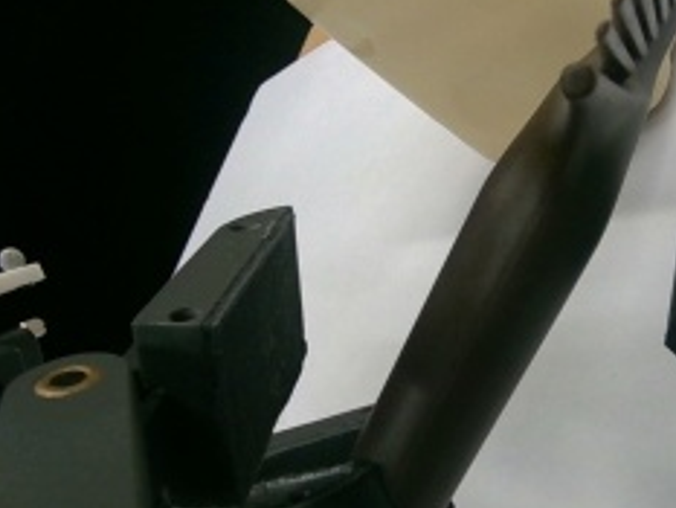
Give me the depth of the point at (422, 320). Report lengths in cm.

9.4 cm.

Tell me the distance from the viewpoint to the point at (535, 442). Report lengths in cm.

18.6 cm.

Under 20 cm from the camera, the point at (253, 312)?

Yep.

